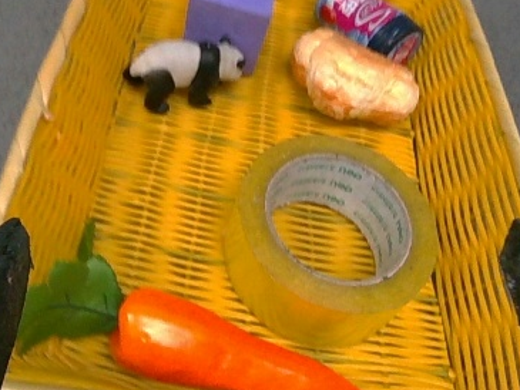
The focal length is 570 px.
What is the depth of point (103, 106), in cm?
38.0
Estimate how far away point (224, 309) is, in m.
0.318
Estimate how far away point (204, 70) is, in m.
0.383
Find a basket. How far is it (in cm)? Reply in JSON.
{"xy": [446, 375], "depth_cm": 31.3}
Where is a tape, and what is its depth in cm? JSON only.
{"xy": [314, 308], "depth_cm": 27.7}
